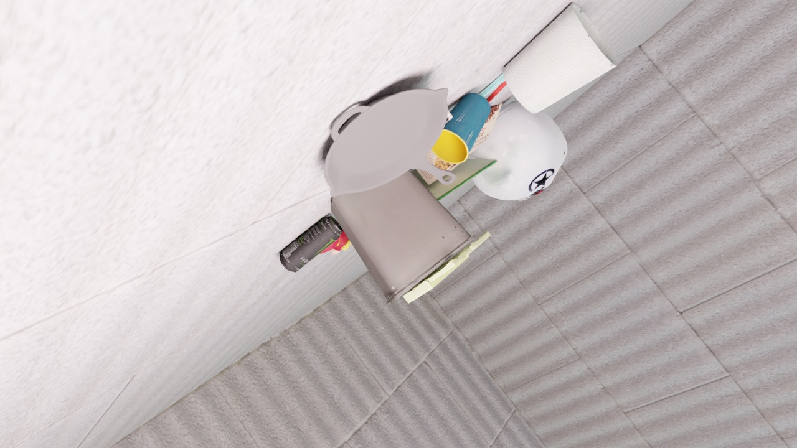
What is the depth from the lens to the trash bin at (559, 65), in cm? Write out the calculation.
Edges: (510, 91), (591, 37)
Physical size across the view: about 17.6 cm
Size in the image = sqrt((591 - 510)^2 + (91 - 37)^2) = 97 px
Focal length: about 570 px
Distance = focal length * physical size / size in the image = 570 * 17.6 / 97 = 103.4 cm
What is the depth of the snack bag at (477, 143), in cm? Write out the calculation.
Edges: (419, 175), (503, 103)
Physical size across the view: about 23.4 cm
Size in the image = sqrt((503 - 419)^2 + (175 - 103)^2) = 111 px
Distance = focal length * physical size / size in the image = 570 * 23.4 / 111 = 120.2 cm
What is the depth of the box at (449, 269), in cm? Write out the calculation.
Edges: (405, 301), (490, 235)
Physical size across the view: about 20.5 cm
Size in the image = sqrt((490 - 405)^2 + (301 - 235)^2) = 108 px
Distance = focal length * physical size / size in the image = 570 * 20.5 / 108 = 108.2 cm
